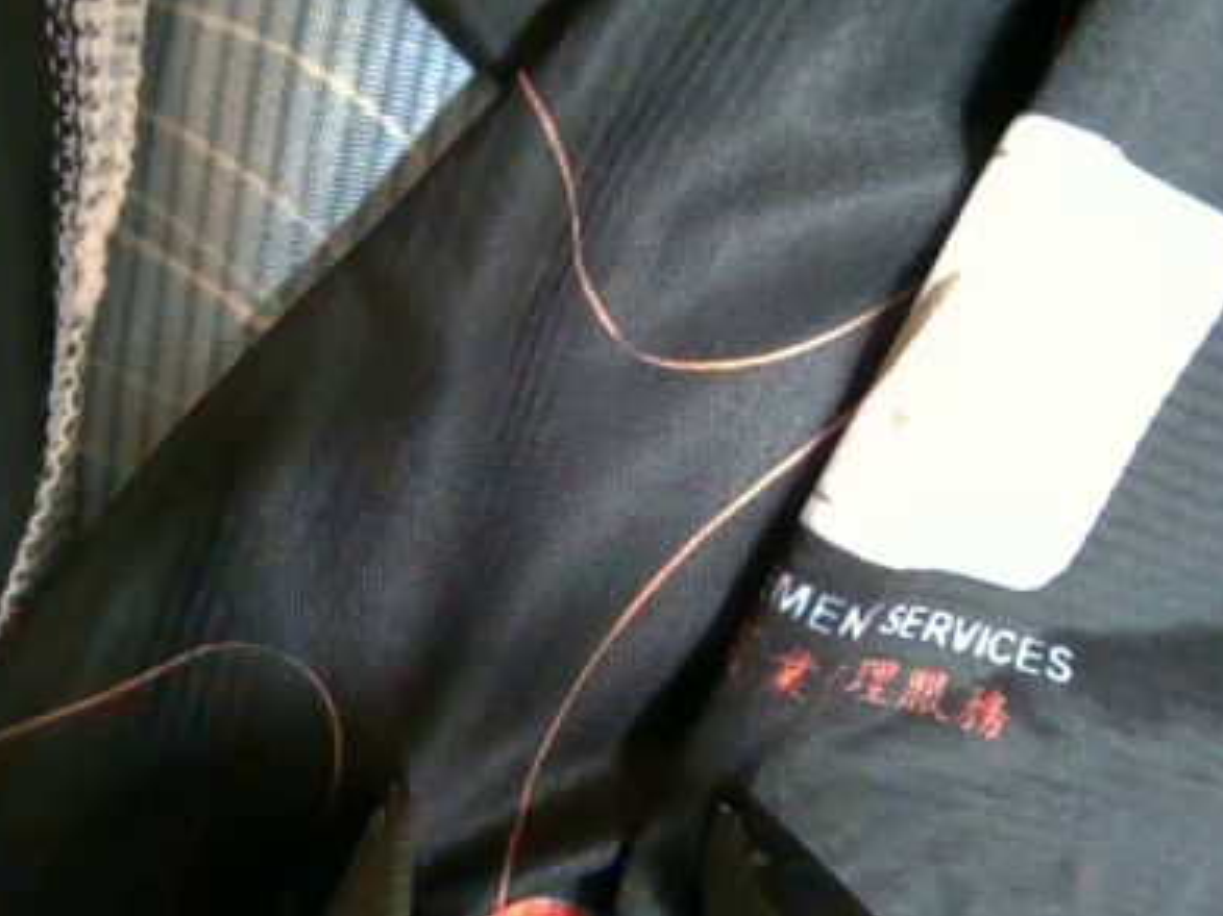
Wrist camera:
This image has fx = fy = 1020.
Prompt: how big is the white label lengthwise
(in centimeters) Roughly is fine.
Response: 4 centimetres

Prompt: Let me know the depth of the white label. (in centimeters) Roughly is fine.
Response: 9 centimetres

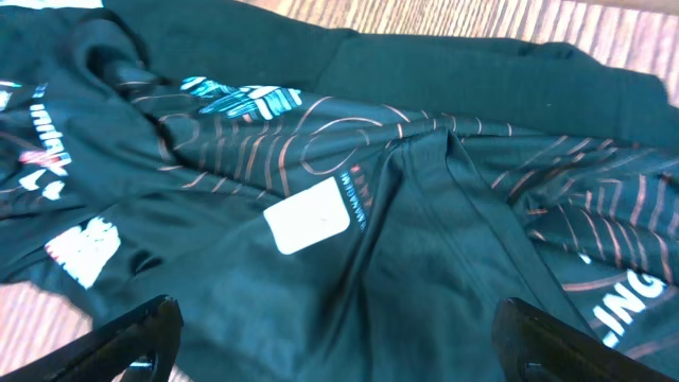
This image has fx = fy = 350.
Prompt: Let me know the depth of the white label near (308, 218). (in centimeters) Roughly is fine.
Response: 17 centimetres

